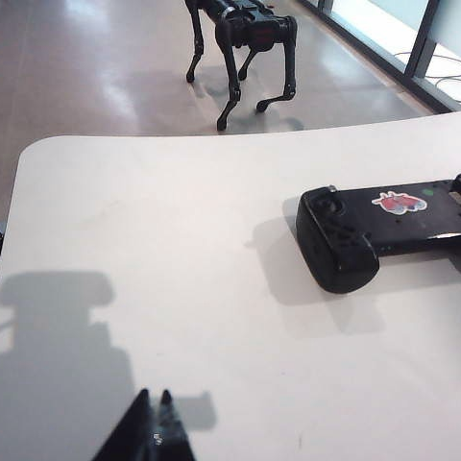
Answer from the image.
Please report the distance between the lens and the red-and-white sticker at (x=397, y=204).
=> 16.6 inches.
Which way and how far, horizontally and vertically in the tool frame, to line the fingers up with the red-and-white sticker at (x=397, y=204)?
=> Right by 7.9 inches; down by 4.0 inches.
